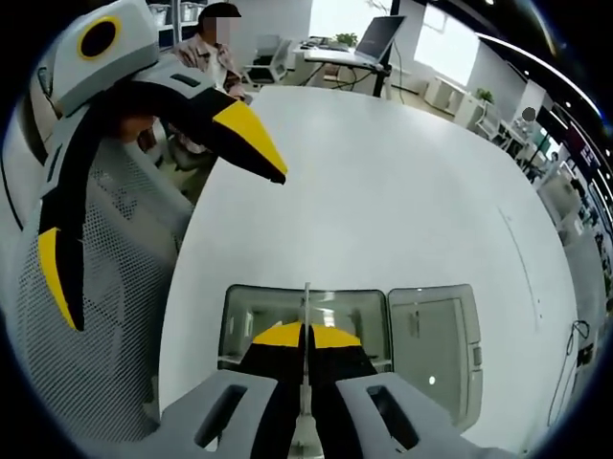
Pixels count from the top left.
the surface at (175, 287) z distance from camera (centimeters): 17.1
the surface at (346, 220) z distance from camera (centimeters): 23.3
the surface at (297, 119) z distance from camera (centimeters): 37.0
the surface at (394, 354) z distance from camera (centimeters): 12.6
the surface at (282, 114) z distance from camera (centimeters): 38.1
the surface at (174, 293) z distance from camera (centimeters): 16.8
